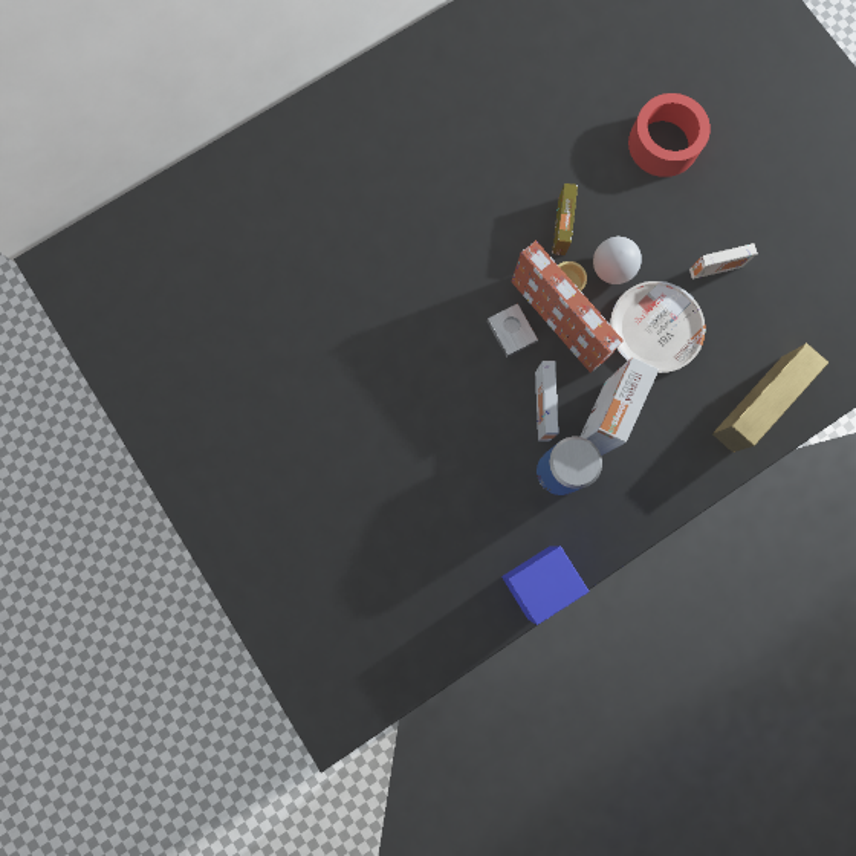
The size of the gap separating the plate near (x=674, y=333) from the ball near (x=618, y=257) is 0.5 in.
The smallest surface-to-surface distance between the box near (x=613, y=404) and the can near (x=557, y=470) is 0.4 in.
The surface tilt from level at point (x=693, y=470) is 0 deg.
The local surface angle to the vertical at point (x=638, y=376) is 90 deg.
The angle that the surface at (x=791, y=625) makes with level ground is 90 deg.
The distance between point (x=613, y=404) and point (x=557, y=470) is 4.2 in.
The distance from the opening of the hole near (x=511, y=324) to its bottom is 0.4 in.
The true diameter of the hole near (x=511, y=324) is 1.0 in.
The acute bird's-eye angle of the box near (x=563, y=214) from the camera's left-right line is 82 deg.
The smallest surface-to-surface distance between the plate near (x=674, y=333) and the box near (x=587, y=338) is 0.9 in.
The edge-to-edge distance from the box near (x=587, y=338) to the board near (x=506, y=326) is 0.7 in.
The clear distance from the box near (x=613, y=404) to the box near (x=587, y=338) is 0.9 in.
